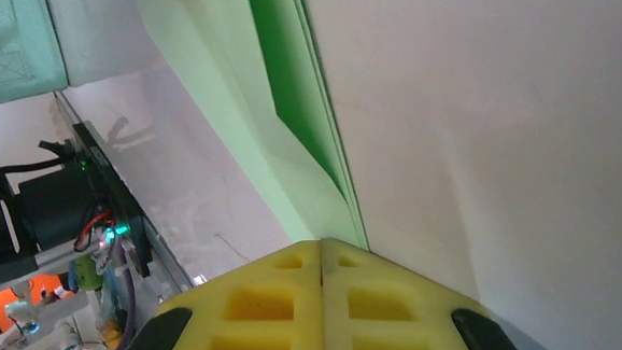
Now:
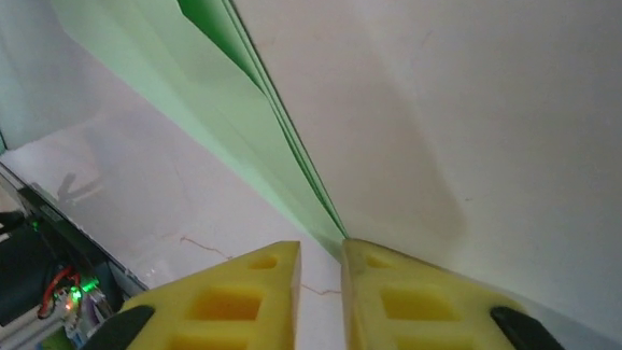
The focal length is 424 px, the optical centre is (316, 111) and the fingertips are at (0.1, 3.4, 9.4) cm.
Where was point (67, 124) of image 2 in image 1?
[127, 71]
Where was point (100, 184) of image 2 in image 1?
[148, 135]
